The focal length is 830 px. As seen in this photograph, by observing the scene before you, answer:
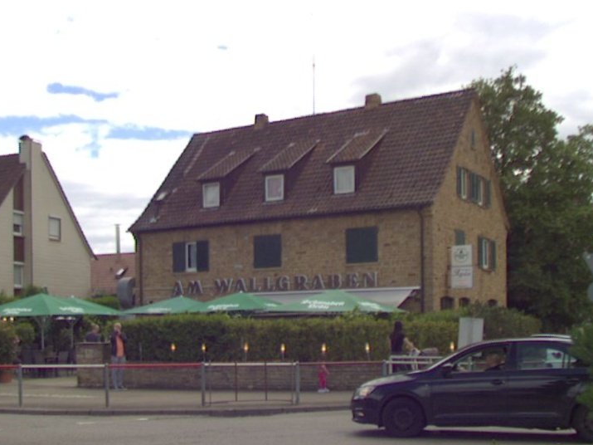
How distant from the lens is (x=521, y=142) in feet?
170

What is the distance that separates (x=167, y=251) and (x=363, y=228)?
1008cm

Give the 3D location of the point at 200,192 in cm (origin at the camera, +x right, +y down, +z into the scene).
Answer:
(-463, -139, 3961)

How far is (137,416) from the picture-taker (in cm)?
1649

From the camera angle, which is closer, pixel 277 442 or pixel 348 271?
pixel 277 442

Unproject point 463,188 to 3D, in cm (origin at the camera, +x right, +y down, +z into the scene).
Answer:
(721, -137, 3779)

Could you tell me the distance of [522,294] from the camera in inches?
1915

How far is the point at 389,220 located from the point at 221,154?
12226 mm

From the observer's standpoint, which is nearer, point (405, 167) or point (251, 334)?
point (251, 334)

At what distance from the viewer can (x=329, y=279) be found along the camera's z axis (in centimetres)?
3489

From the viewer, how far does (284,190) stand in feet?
123

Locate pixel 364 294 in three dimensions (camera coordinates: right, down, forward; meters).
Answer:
(2.69, 2.84, 33.84)

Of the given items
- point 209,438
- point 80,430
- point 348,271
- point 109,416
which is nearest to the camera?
point 209,438

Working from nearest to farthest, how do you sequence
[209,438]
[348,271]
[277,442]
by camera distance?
[277,442] < [209,438] < [348,271]

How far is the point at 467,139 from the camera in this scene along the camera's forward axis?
3825 centimetres

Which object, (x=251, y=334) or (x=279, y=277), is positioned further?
(x=279, y=277)

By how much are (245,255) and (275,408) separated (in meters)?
20.4

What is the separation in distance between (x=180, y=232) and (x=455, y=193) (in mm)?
12539

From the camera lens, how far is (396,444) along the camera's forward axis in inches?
438

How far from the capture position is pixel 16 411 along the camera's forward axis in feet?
55.3

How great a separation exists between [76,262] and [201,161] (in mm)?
10971

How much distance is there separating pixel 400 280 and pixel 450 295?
259 cm

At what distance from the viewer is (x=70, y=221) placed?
158 feet
